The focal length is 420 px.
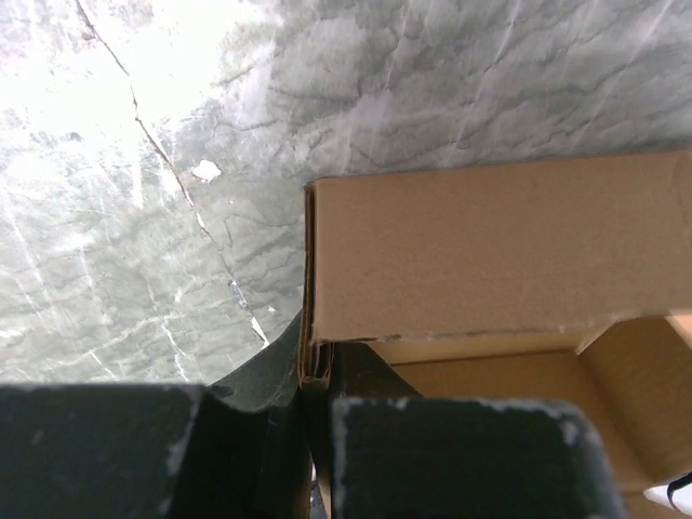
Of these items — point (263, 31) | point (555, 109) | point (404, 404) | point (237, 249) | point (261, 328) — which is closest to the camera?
point (404, 404)

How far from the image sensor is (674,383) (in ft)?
0.477

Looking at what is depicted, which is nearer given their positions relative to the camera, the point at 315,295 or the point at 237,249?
the point at 315,295

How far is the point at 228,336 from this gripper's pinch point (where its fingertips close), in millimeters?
45

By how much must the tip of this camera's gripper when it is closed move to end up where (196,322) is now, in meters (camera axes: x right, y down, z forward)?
(-0.050, 0.005, 0.009)

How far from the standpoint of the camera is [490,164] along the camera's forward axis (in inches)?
4.74

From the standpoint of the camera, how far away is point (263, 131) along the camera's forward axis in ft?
0.348

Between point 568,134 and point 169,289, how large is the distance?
0.433ft

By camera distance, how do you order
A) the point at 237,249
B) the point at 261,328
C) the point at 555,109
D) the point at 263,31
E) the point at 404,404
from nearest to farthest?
1. the point at 404,404
2. the point at 263,31
3. the point at 555,109
4. the point at 237,249
5. the point at 261,328

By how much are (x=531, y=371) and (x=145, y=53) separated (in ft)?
0.569

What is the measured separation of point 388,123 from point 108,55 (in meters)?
0.065

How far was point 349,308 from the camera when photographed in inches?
3.69

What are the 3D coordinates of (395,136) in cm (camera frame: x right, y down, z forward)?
(1.3, -3.3, 11.1)

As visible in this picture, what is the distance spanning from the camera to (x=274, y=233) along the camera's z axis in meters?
0.130

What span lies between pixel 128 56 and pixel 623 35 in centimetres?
11.2

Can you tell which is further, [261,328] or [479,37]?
[261,328]

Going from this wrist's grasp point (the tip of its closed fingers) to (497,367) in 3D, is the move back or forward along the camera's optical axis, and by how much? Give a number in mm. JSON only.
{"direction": "forward", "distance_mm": 28}

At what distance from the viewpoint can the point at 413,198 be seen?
112 millimetres

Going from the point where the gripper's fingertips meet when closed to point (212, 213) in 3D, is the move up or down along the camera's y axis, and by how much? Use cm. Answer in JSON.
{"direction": "up", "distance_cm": 3.2}

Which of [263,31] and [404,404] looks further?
[263,31]

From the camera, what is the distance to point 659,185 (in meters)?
0.111

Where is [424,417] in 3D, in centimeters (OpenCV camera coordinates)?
(0.6, 1.2, 3.2)

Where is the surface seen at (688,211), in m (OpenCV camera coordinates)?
(0.088, -0.013, 0.107)

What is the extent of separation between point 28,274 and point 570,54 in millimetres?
165

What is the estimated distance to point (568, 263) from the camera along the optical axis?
0.100 metres

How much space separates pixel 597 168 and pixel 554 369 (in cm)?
9.3

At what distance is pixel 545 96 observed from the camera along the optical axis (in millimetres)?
107
